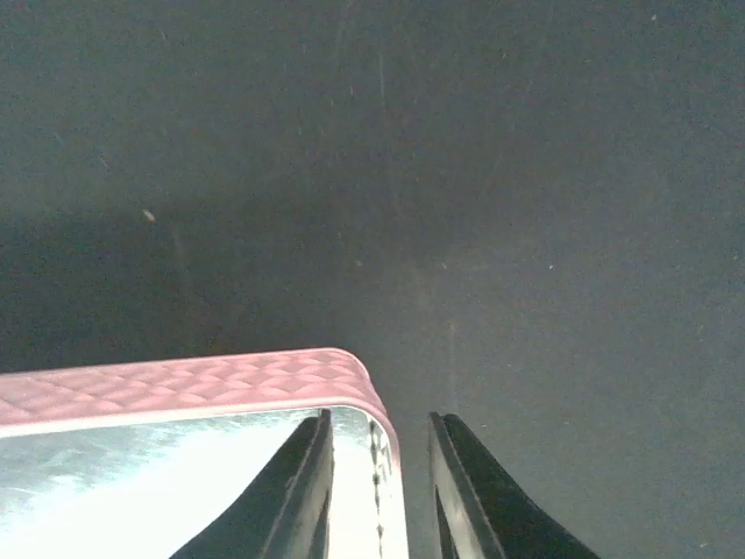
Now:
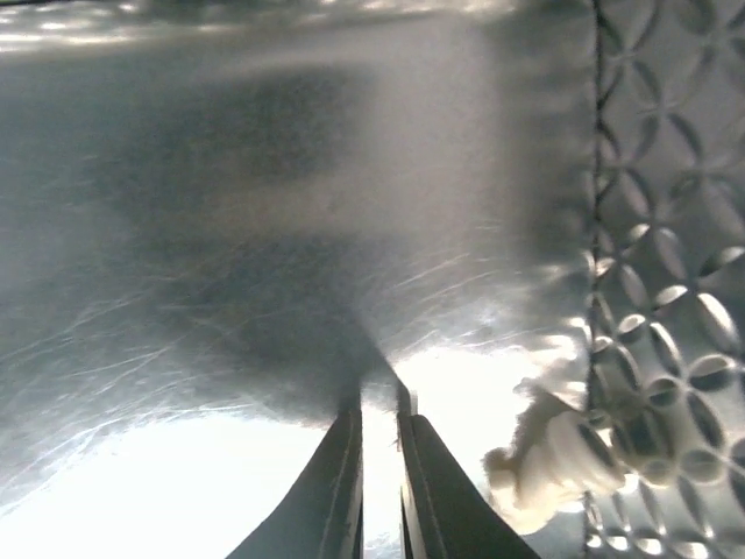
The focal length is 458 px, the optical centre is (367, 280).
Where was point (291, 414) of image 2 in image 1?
out of view
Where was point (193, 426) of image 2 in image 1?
out of view
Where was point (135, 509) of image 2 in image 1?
out of view
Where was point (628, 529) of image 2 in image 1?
out of view
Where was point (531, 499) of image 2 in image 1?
out of view
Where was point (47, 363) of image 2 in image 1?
out of view
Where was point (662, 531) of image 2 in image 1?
out of view
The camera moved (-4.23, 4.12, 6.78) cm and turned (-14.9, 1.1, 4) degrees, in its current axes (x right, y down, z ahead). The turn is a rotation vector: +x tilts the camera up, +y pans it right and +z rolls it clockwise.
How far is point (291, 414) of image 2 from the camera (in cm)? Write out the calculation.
Match in image 1: out of view, so can't triangulate
Depth by eye: about 9.3 cm
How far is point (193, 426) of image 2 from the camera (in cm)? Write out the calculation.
Match in image 1: out of view, so can't triangulate
Depth by eye: about 9.0 cm
